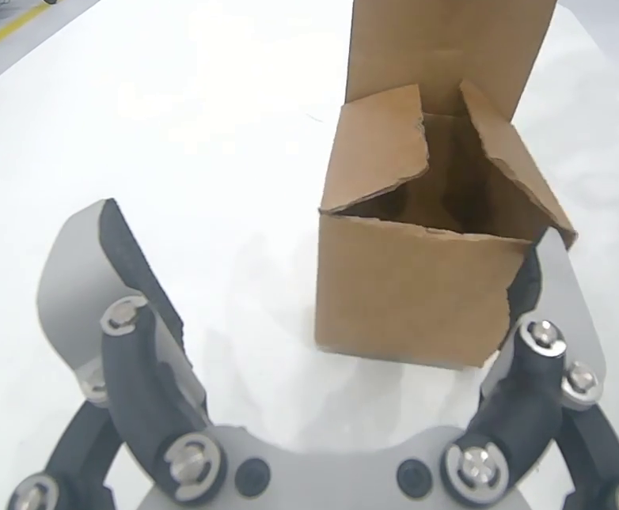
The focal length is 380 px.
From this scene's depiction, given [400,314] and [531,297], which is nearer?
[531,297]

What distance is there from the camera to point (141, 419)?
0.239ft

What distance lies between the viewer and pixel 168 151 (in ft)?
0.901

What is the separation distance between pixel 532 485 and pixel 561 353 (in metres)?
0.109

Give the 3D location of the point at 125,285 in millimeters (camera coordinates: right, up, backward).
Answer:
(-41, -7, -88)

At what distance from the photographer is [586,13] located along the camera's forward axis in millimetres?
1721

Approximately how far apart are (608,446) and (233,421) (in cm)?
13.8

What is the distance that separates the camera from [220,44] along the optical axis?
0.367m

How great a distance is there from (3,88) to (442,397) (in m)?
0.418

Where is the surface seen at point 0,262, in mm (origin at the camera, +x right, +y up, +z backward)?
(-174, -5, -220)

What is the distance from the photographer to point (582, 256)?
217 millimetres

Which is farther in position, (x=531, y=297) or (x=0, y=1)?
(x=0, y=1)

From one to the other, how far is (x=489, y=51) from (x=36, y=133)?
0.319m

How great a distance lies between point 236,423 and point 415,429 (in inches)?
3.01

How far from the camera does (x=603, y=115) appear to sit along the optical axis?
30.3 cm

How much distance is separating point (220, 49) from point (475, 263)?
34.8 centimetres

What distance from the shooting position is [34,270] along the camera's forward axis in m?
0.217

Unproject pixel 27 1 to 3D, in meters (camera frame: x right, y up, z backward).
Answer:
(-1.607, 1.419, -2.006)

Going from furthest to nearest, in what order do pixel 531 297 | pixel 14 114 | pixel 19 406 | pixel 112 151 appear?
1. pixel 14 114
2. pixel 112 151
3. pixel 19 406
4. pixel 531 297

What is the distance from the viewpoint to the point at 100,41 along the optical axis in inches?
14.62

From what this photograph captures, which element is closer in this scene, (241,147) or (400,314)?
(400,314)

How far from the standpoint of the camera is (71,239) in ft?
0.296

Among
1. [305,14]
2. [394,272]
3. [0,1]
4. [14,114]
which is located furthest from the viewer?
[0,1]
